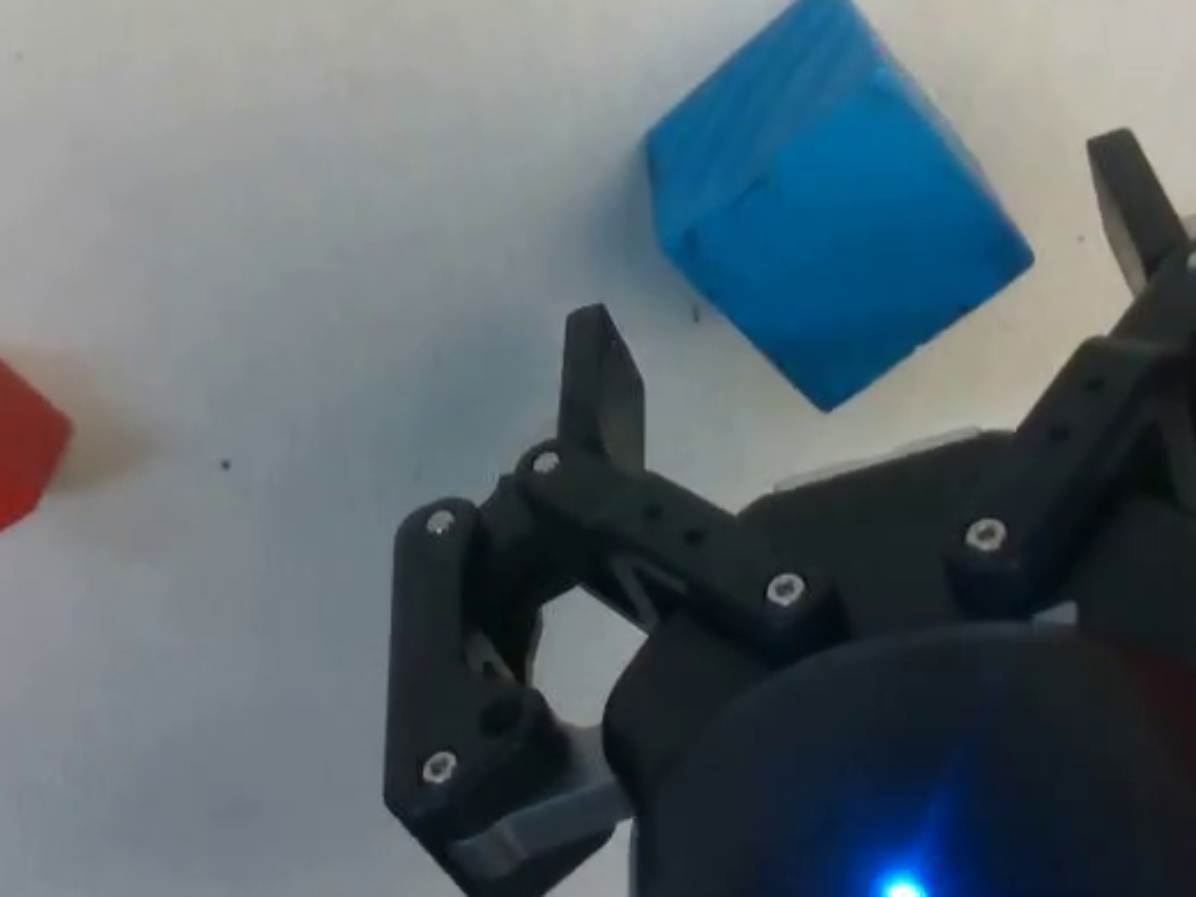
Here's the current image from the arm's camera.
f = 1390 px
How much jaw opening does the block seen at (x=824, y=208) require (centimetres)?
Answer: 4.8 centimeters
Tell me the distance from the viewpoint to the block seen at (x=824, y=208). [centimetres]
Answer: 22.8 centimeters
